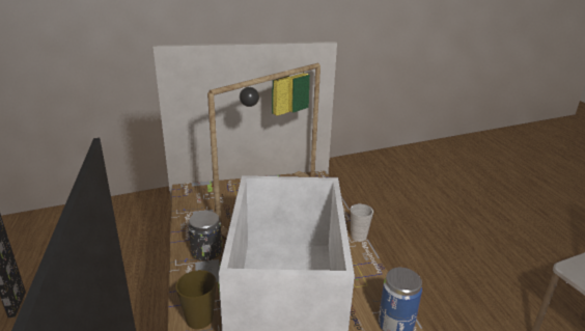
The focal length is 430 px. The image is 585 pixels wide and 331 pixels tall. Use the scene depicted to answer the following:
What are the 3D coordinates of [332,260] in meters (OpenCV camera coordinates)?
(0.104, 0.249, 1.139)

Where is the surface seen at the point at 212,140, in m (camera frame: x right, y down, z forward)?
(-0.216, -0.066, 1.173)

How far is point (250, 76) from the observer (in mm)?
1436

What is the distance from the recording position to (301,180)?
1166mm

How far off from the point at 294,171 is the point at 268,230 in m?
0.44

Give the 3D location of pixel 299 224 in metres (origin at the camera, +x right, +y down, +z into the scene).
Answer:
(0.019, 0.168, 1.234)

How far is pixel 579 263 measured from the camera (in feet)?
6.26

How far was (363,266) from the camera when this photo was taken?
1.20 m

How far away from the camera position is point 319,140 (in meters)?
1.61

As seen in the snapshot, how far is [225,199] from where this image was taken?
1476 millimetres

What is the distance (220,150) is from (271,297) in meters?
0.77

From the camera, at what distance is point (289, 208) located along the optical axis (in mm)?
1208

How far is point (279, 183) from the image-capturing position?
1.17 m

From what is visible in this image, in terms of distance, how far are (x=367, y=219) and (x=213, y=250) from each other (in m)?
0.44

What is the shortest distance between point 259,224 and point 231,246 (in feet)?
1.06

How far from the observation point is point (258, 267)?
1.18m
